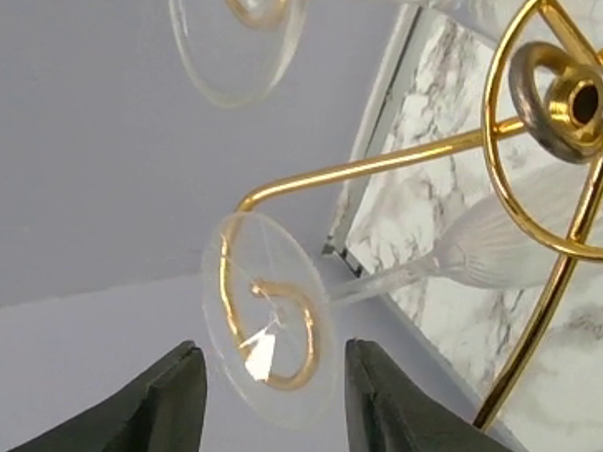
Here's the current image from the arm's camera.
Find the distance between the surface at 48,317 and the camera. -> 56.9 centimeters
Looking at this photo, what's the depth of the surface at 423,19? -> 58.6 centimeters
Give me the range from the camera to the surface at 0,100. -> 46.7 centimeters
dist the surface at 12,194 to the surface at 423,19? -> 37.7 centimeters
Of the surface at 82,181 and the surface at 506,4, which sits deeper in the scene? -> the surface at 82,181
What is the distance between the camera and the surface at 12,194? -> 51.3 centimeters
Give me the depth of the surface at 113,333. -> 57.2 centimeters
